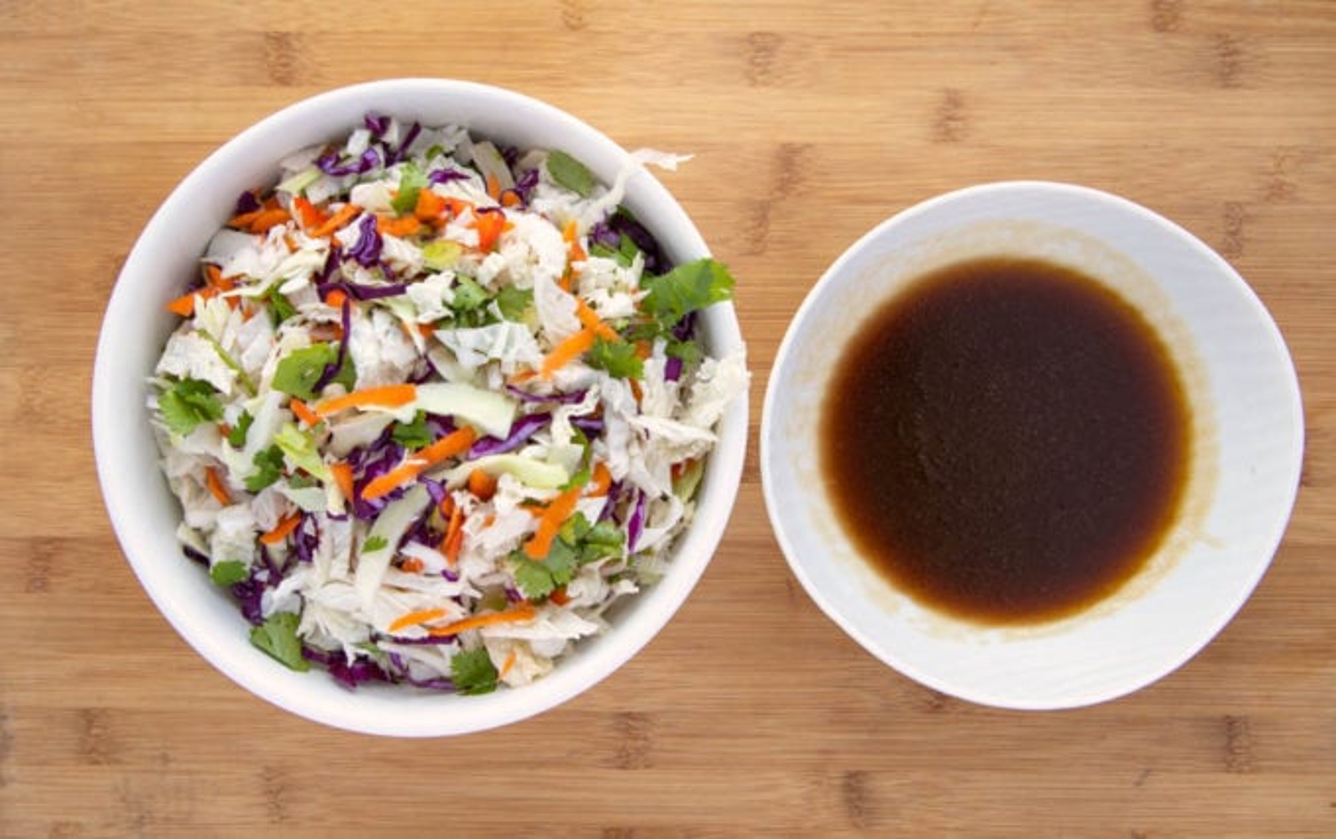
Question: How about the white bowl with dressing at pixel column 1213, row 486, does it exceed 30 centimeters across?
Answer: no

Question: How about the white bowl with salad at pixel column 417, row 409, does it exceed 38 centimeters across?
Answer: no

Question: How about the dark sauce in bowl at pixel column 1006, row 439, does it exceed 6 centimeters across?
Answer: yes

Question: How about the white bowl at pixel column 146, row 344, does it exceed 10 centimeters across?
Answer: yes

Question: How far does the camera sit from the shredded carrot at pixel column 421, row 462, in centimetres?
Answer: 55.9

Question: How wide does the hand have to open to take the shredded carrot at pixel column 421, row 462, in centimetres?
Answer: 0.6

